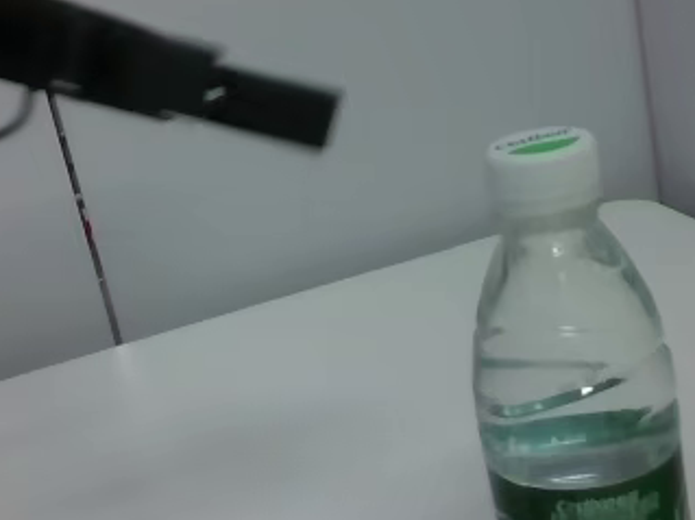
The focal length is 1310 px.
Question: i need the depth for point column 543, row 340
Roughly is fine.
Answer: 38 centimeters

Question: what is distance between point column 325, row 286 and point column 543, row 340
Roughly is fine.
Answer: 46 centimeters

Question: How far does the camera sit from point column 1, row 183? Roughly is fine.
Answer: 75 centimeters

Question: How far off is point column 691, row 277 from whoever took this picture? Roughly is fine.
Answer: 73 centimeters

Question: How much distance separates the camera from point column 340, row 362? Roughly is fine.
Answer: 71 centimeters

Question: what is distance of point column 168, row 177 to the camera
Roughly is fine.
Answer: 78 centimeters

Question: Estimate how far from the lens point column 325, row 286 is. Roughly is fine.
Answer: 83 centimeters

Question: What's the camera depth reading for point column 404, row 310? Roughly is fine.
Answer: 76 centimeters

